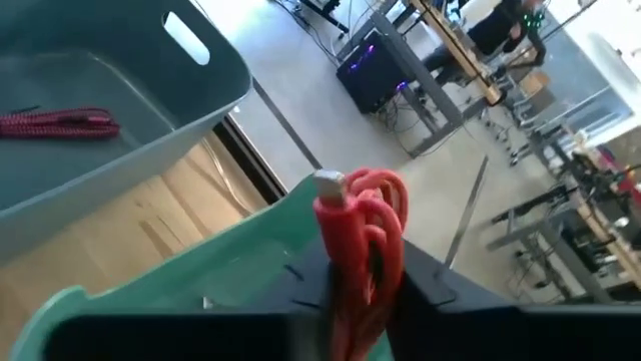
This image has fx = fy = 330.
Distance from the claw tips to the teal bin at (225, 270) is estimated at 0.24 m.
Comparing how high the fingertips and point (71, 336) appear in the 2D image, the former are higher.
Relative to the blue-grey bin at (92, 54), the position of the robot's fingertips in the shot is lower.
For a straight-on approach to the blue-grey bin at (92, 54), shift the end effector 0.25 m left and 0.06 m up.
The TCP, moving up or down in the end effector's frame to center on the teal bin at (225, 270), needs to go 0.13 m down.
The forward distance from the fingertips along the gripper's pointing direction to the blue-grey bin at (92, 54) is 0.26 m.
